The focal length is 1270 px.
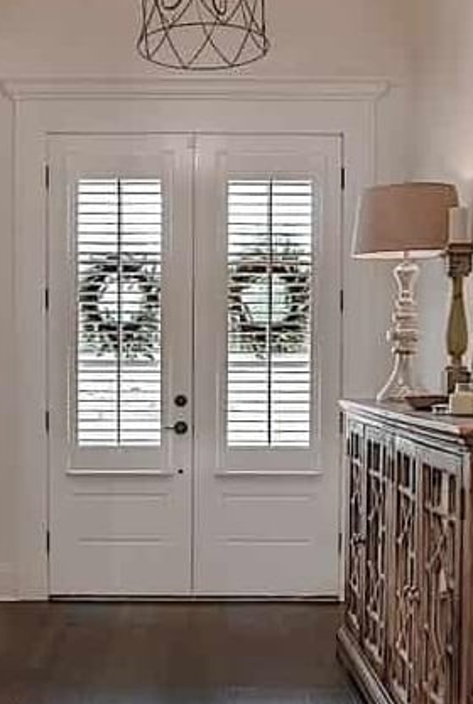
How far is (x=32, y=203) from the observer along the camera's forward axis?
6541 millimetres

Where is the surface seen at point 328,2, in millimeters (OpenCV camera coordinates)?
(470, -1790, 6590)

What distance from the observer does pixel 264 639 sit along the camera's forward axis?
566 cm

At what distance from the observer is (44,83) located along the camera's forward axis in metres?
6.53

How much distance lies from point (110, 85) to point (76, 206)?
0.65 metres

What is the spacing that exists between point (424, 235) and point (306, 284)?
1477mm

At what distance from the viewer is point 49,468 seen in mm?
6545

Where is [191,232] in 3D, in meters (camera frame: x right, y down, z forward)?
(-0.23, -0.62, 6.58)

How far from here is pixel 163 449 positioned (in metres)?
6.55

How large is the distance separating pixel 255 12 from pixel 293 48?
0.26m

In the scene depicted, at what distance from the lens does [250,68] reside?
6.56m

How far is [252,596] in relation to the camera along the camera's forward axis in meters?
6.57

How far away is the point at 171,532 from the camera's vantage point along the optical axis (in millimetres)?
6586

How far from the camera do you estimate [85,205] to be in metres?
6.56

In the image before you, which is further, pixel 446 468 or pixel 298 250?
pixel 298 250

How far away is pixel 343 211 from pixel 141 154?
42.8 inches

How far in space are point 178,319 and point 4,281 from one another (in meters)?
0.92

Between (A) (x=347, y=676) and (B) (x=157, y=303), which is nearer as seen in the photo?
(A) (x=347, y=676)

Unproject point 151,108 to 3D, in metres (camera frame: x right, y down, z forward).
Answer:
(-0.44, -1.25, 6.58)

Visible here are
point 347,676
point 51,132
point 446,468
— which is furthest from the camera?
point 51,132

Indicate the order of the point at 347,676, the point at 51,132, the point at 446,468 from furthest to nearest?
the point at 51,132 → the point at 347,676 → the point at 446,468

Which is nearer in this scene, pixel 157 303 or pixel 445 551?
pixel 445 551

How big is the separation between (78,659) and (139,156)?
2.66 metres
